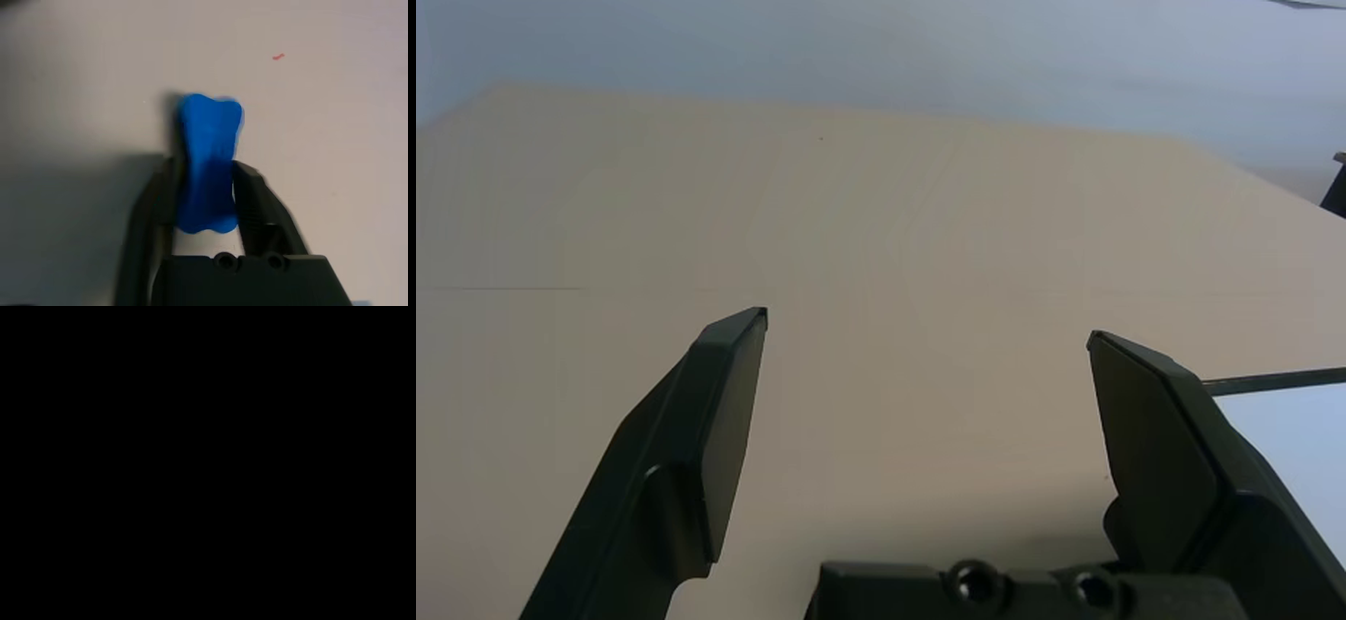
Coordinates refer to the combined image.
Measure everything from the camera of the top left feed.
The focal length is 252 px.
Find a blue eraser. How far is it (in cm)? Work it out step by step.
Location: (209, 160)
Edges: (201, 231), (208, 98)
Size in pixels = √((208 − 201)² + (231 − 98)²) = 133 px
Physical size ≈ 7.2 cm
Distance = focal length × physical size ÷ size in pixels = 252 × 7.2 ÷ 133 = 13.6 cm
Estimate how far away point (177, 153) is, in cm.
16.4
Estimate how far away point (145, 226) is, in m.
0.080
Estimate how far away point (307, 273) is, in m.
0.064
